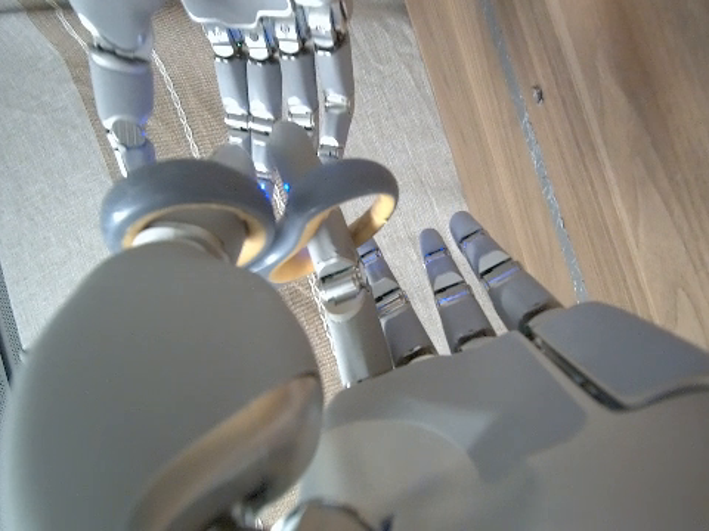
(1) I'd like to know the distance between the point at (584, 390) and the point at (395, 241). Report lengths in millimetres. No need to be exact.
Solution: 500 mm
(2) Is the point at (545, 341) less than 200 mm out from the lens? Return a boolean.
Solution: true
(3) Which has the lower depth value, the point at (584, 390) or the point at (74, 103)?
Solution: the point at (584, 390)
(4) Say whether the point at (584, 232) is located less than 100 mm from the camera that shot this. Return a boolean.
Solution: false
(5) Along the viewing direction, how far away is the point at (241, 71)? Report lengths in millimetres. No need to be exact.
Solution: 210 mm
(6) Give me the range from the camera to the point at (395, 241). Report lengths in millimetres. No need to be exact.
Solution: 554 mm
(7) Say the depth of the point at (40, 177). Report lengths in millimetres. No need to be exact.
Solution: 640 mm
